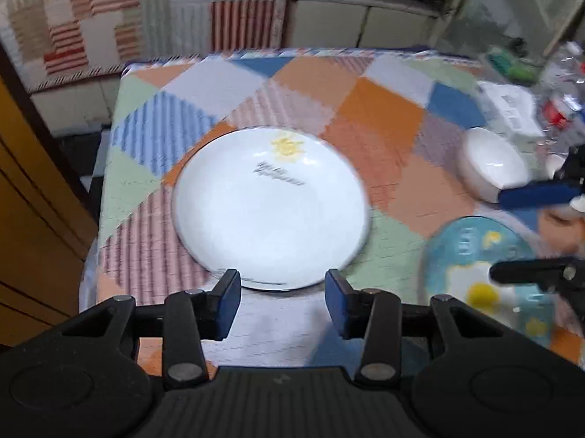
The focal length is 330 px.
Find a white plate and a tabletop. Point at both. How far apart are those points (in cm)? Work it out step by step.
White plate: at (271, 209), depth ≈ 36.2 cm
Tabletop: at (386, 113), depth ≈ 48.6 cm
Offset in the image plane ≈ 22.9 cm
Depth offset = 48.6 - 36.2 = 12.4 cm
Total distance = √(offset in the image plane² + depth offset²) = √(22.9² + 12.4²) = 26.0 cm
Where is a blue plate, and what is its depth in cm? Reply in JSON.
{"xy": [458, 277], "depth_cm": 31.6}
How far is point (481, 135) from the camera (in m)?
0.41
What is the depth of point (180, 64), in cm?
50.6
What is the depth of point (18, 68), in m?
0.94
